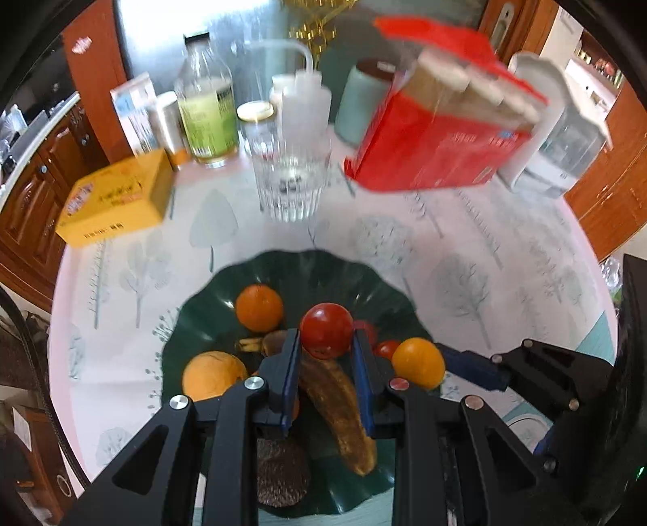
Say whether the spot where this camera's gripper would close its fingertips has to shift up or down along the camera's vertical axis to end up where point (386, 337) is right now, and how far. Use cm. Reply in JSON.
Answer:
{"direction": "down", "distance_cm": 2.3}

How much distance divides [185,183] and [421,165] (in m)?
0.311

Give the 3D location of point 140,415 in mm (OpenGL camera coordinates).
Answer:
(-177, -138, -165)

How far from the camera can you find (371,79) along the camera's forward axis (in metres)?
0.251

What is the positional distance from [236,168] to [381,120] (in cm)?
20.5

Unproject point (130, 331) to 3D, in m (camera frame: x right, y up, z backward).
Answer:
(-0.203, -0.060, -0.200)

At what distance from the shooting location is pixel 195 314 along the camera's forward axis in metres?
0.196

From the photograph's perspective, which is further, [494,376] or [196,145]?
[196,145]

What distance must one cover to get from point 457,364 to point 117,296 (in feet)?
1.091

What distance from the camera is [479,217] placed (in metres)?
0.325

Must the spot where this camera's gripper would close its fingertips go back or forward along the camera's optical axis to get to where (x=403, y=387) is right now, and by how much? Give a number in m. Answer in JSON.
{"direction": "back", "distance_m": 0.055}

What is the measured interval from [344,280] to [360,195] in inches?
5.33

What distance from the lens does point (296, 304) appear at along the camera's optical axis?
0.747 feet

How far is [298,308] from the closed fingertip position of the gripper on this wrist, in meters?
0.099

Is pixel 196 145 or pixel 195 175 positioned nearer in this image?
pixel 196 145

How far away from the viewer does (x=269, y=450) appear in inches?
5.09

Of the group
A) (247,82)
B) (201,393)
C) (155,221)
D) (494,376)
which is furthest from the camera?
(247,82)

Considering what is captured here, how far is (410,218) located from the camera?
0.993 ft

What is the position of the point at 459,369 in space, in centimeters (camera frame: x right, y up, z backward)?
(8.7, -6.0, -13.3)

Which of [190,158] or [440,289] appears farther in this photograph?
[190,158]

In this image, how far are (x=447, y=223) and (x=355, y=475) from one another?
1.038 feet

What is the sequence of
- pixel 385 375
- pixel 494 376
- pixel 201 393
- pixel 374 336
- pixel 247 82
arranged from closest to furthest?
pixel 385 375 < pixel 494 376 < pixel 201 393 < pixel 374 336 < pixel 247 82

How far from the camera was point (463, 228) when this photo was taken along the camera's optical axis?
309 mm

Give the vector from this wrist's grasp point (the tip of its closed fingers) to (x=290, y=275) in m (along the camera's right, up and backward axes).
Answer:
(-0.028, 0.033, -0.098)

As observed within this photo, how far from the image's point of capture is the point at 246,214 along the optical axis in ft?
0.910

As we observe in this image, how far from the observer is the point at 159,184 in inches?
9.80

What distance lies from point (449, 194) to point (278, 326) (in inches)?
12.44
